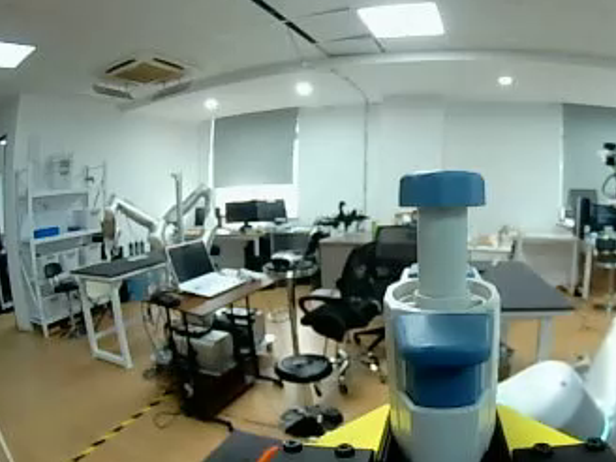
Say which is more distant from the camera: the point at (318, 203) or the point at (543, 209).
point at (318, 203)
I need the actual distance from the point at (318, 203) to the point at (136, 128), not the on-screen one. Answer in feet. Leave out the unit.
9
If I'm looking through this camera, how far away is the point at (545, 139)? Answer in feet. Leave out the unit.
14
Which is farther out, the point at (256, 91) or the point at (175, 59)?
point at (256, 91)
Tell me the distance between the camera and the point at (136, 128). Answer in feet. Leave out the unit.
17
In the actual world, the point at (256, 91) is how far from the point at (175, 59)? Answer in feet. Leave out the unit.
4
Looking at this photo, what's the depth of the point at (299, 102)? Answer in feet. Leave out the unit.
17
